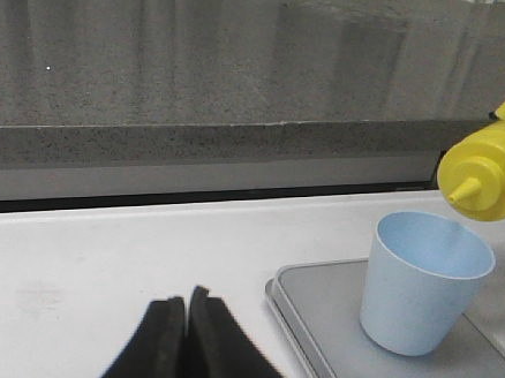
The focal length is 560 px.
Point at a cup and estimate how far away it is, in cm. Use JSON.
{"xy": [411, 302], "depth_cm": 37.4}
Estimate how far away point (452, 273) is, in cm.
39.4
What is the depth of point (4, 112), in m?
0.546
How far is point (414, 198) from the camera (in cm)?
66.9
